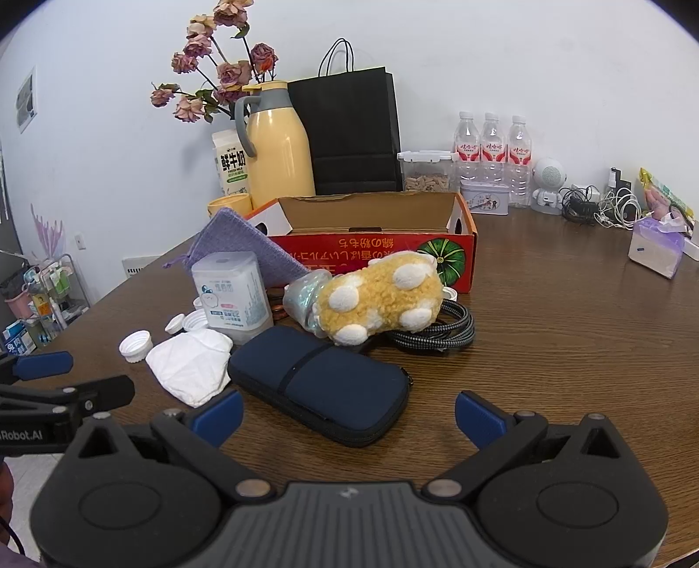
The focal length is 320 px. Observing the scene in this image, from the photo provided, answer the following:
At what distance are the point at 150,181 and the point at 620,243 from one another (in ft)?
4.629

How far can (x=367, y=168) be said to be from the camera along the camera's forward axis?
0.704 metres

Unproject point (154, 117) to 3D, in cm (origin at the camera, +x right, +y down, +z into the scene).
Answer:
(-67.8, -60.6, 88.6)

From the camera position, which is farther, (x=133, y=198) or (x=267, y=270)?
(x=133, y=198)

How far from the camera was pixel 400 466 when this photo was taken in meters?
0.176

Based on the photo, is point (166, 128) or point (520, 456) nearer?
point (520, 456)

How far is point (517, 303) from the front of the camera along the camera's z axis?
1.081 ft

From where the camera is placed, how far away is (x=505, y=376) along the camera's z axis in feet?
0.769

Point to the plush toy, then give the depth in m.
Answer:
(377, 301), 0.243 m

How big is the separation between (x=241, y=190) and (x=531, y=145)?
2.302 ft

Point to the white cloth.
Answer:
(191, 370)

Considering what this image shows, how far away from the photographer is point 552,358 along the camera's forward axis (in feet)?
0.795

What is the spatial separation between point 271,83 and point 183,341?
532 millimetres

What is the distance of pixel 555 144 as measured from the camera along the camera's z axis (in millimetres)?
639

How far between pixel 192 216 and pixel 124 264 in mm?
545

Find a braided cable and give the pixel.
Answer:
(442, 331)

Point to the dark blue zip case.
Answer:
(318, 385)

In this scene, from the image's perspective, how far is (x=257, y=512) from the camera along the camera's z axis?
0.044 m

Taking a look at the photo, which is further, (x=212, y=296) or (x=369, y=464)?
(x=212, y=296)

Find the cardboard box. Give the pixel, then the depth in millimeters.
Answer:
(372, 249), 352 millimeters

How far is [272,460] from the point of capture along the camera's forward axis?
186 mm

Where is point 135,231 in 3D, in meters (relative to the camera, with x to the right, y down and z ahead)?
(-0.889, -0.240, 1.140)
